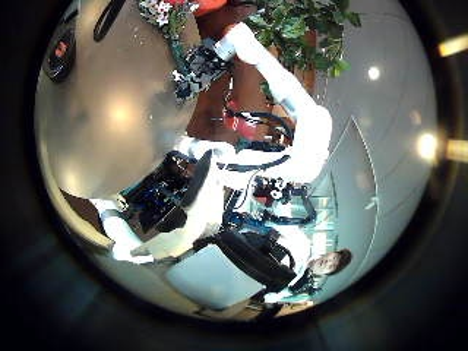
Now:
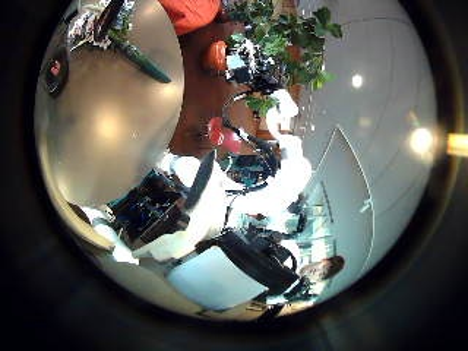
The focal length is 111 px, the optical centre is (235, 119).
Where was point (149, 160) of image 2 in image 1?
[167, 143]
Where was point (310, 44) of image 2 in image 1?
[329, 30]
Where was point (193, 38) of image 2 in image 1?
[208, 22]
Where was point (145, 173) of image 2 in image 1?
[162, 157]
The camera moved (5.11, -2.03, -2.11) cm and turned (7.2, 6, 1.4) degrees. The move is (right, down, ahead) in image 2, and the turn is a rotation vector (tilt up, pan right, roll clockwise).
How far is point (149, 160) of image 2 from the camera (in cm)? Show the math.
Same point in image 1: (167, 143)
Lens distortion: too large to triangulate
Depth ≈ 38.5 cm
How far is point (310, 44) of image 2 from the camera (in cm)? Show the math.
Same point in image 1: (329, 30)
Lens distortion: too large to triangulate
Depth ≈ 106.7 cm
